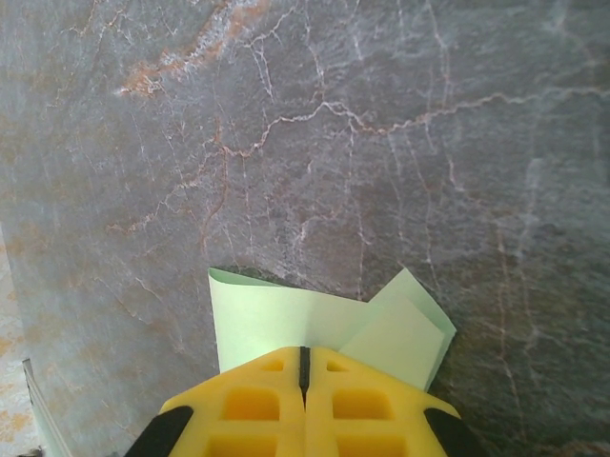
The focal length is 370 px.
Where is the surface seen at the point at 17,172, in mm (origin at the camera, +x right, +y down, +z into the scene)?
(-235, -42, 297)

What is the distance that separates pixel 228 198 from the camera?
10.6 centimetres

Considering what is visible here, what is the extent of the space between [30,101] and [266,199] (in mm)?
220

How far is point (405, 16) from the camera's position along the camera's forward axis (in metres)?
0.06

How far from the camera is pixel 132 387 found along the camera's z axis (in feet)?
0.67

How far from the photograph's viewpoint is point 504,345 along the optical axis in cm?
6.1

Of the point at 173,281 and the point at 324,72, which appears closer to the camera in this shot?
the point at 324,72

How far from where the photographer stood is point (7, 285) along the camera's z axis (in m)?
0.50

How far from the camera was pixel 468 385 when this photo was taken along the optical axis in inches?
2.64

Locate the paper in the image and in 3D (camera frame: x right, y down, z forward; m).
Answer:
(286, 319), at (-0.006, 0.024, 0.097)

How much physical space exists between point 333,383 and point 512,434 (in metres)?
0.03

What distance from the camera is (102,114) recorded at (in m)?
0.16

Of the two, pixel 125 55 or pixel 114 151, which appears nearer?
pixel 125 55

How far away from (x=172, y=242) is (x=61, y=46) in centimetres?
11.7

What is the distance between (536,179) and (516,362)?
3.0 cm

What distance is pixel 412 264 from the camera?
0.230ft

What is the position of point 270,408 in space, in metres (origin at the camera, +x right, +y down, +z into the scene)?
(-0.007, 0.035, 0.071)
